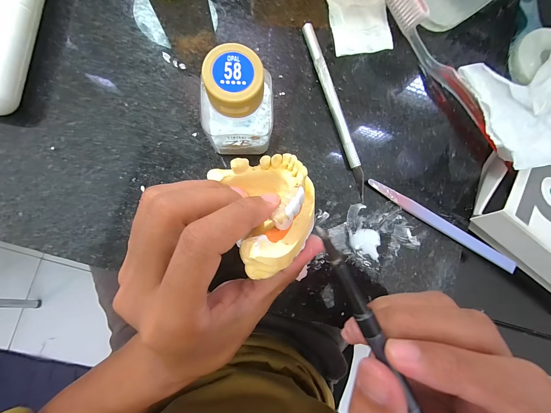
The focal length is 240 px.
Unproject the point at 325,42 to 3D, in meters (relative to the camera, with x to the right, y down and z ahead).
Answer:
(0.040, -0.131, 0.192)

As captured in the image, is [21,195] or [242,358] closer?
[21,195]

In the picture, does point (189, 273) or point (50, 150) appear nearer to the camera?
point (189, 273)

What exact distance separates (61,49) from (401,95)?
25.9 centimetres

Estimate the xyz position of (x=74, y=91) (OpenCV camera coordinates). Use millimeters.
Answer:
(-145, -83, 173)

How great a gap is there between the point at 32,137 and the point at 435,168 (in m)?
0.301

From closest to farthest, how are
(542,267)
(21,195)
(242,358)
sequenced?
(21,195)
(542,267)
(242,358)

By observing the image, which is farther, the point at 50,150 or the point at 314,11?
the point at 314,11

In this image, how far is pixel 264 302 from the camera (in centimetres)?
14.2

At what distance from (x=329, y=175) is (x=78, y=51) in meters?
0.205

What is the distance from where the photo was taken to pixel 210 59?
11.2cm

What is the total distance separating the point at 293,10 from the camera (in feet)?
0.628

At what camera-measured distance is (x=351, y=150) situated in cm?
18.4

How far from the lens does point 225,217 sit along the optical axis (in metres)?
0.101

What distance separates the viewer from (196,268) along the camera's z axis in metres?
0.094

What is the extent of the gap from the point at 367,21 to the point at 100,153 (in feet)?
0.755

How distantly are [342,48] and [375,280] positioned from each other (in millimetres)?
185

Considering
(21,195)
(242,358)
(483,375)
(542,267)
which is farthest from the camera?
(242,358)

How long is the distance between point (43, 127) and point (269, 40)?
0.178m

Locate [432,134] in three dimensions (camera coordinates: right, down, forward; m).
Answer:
(0.129, -0.059, 0.197)

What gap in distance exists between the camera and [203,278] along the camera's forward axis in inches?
3.84

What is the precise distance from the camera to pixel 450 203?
0.195m

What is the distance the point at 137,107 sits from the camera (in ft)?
0.580
